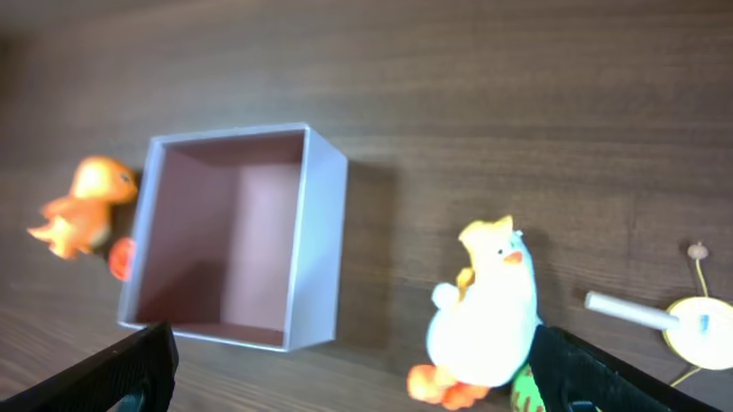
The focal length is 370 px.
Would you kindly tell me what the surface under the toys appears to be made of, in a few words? Dark brown wood or wood-look laminate
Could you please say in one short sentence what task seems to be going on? The gripper seems to be about to pick up one of the small toys, perhaps to put it in the open box.
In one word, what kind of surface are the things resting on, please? Table
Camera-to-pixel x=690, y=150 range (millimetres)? 303 millimeters
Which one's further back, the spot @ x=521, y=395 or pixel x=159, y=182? Pixel x=159, y=182
